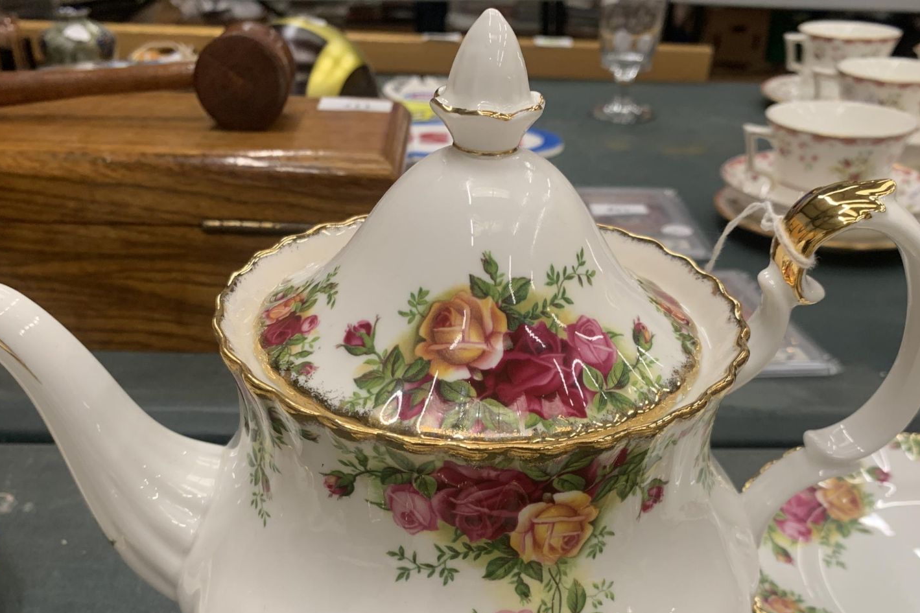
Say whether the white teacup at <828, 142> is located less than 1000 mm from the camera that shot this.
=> yes
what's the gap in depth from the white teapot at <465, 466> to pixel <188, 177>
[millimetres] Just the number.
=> 229
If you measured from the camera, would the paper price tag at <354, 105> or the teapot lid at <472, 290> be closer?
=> teapot lid
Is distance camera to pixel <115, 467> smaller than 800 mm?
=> yes
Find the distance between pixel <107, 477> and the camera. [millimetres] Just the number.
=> 346
